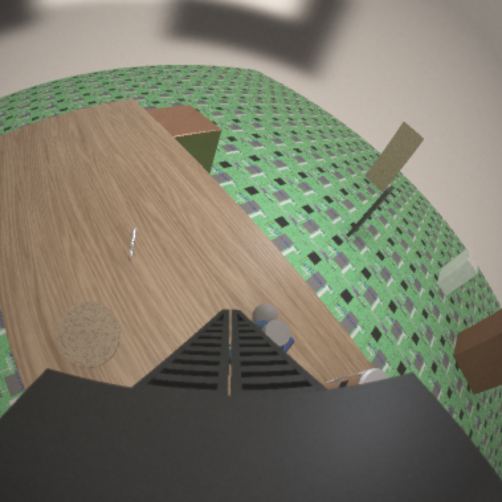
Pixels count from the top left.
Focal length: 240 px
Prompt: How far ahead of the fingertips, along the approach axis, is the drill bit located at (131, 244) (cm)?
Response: Counting only the direction the gripper points, the drill bit located at (131, 244) is ahead of the jaw tips by 27.8 cm.

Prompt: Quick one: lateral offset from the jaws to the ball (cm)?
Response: The sideways correction needed to align the end effector with the ball is 5.0 cm to the right.

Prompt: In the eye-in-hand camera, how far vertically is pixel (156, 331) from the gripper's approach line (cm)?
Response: On the wrist cam picture, pixel (156, 331) is away from where the fingers aim, vertically, by 12.6 cm down.

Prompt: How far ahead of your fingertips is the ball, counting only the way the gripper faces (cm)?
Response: Moving straight along its axis, the tool tip reaches the level of the ball after 21.6 cm.

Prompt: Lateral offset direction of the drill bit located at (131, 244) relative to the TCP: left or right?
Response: In the photo, the drill bit located at (131, 244) is found to the left of the gripper.

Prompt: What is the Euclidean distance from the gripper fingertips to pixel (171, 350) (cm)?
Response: Distance from the fingertips to pixel (171, 350): 24.4 cm.

